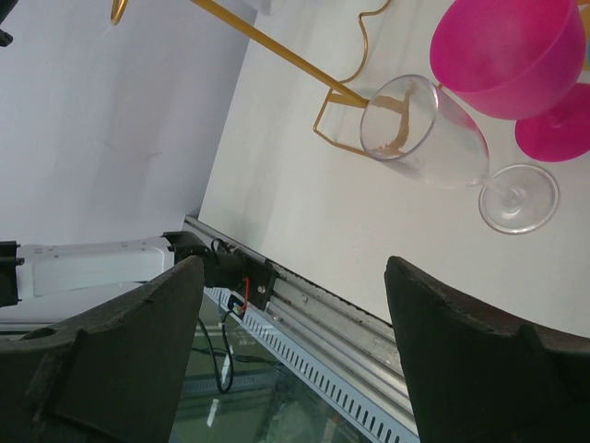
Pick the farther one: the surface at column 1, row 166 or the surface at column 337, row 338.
surface at column 1, row 166

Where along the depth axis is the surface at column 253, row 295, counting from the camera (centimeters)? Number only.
61.8

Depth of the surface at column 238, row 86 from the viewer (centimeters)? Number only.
82.7

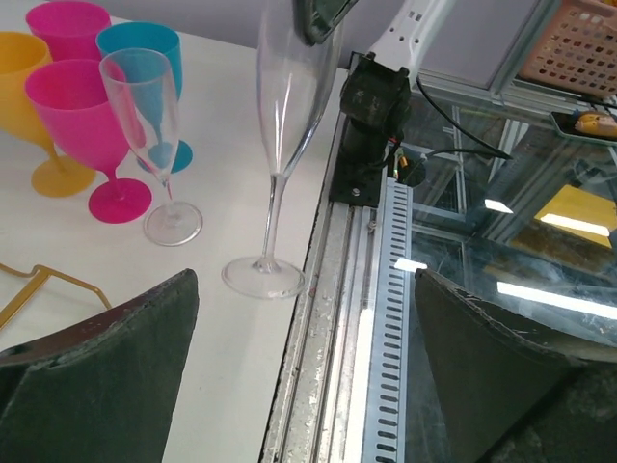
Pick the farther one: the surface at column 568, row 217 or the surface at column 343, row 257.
surface at column 568, row 217

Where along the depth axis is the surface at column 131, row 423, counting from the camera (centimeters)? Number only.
9.3

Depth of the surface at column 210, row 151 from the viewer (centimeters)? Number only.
54.9

